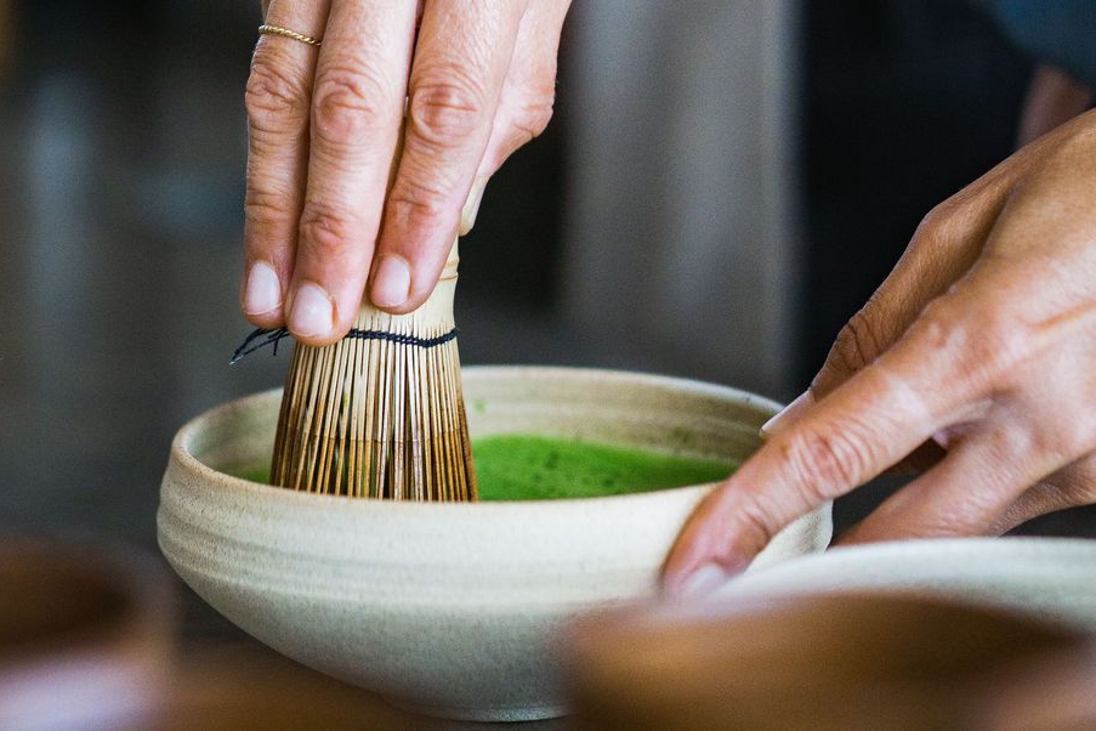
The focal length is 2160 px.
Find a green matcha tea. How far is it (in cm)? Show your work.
Pixel: (569, 469)
Edge pixels: (234, 472), (733, 469)
Apparent size = √((733 - 234)² + (472 - 469)²) = 499 px
Actual size ≈ 13.1 cm
Distance from the camera = focal length · actual size / apparent size = 2160 · 13.1 / 499 = 56.7 cm
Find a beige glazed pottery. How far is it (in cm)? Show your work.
Pixel: (449, 559)
Edge pixels: (189, 584), (828, 511)
Apparent size = √((828 - 189)² + (584 - 511)²) = 643 px
Actual size ≈ 13.5 cm
Distance from the camera = focal length · actual size / apparent size = 2160 · 13.5 / 643 = 45.3 cm
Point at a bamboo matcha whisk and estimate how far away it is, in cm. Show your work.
Pixel: (381, 409)
Edge pixels: (317, 489), (456, 243)
Apparent size = √((456 - 317)² + (489 - 243)²) = 283 px
Actual size ≈ 6.8 cm
Distance from the camera = focal length · actual size / apparent size = 2160 · 6.8 / 283 = 51.9 cm
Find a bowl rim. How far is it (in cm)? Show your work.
Pixel: (476, 505)
Edge pixels: (175, 464), (777, 407)
Apparent size = √((777 - 175)² + (464 - 407)²) = 605 px
Actual size ≈ 13.3 cm
Distance from the camera = focal length · actual size / apparent size = 2160 · 13.3 / 605 = 47.5 cm
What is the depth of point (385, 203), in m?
0.515
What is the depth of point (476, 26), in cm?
51.7
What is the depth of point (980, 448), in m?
0.479
